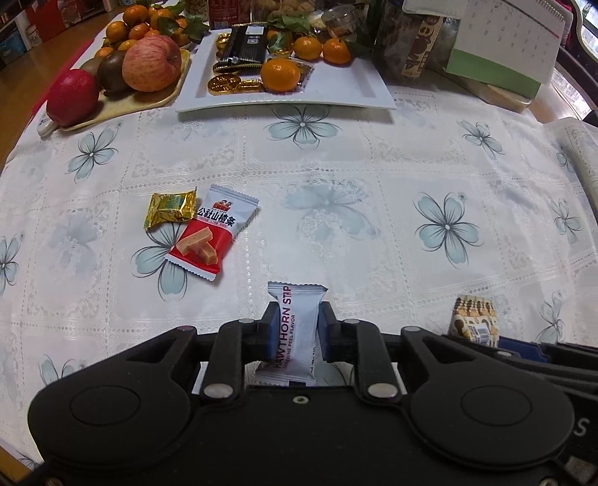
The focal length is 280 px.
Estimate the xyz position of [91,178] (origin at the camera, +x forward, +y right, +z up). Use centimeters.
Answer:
(23.3, -22.8, 7.2)

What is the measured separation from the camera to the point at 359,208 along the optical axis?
24.3cm

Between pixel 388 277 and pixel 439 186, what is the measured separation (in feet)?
0.40

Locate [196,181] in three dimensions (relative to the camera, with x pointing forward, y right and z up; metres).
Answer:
(0.240, -0.097, 0.058)

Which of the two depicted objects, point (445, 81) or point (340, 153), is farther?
point (445, 81)

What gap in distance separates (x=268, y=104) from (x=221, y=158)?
93mm

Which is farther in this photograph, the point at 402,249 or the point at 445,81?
the point at 445,81

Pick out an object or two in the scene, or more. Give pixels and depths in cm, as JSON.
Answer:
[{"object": "tablecloth", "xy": [336, 168], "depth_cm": 25.7}, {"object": "white hawthorn strip packet", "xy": [295, 330], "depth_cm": 14.4}, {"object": "white tray", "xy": [347, 93], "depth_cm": 30.4}]

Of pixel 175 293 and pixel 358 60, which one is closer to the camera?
pixel 175 293

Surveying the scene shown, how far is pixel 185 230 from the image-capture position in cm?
21.2

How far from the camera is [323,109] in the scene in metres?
0.29

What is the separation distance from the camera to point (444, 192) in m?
0.26

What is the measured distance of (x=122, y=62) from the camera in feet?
0.79

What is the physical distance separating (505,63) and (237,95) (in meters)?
0.42

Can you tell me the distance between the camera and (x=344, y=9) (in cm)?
29.1

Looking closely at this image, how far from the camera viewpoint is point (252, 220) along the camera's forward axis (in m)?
0.23

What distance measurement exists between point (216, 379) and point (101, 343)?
185 millimetres

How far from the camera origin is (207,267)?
20.0cm
